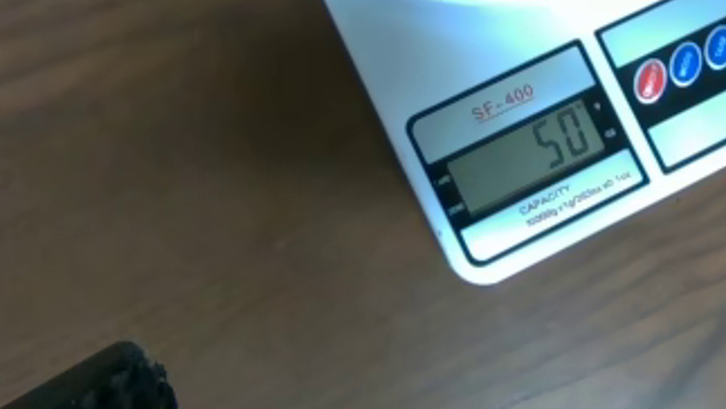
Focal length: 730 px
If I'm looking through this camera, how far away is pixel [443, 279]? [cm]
Roughly 25.9 centimeters from the viewpoint.
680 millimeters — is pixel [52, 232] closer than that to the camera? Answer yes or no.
yes
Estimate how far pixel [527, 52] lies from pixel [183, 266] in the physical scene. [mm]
Just about 141 millimeters.
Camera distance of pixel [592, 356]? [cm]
Close to 24.8 centimeters.
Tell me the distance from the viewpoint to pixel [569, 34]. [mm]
I'd estimate 241 millimeters.
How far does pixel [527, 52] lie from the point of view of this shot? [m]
Its depth is about 0.242 meters.
